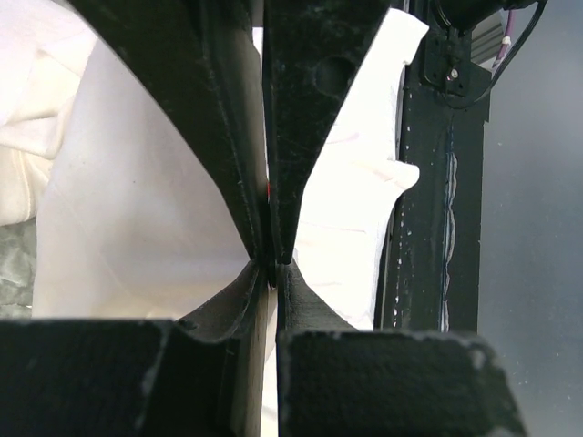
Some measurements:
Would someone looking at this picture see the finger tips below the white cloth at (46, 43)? yes
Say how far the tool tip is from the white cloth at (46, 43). ~21.7 cm
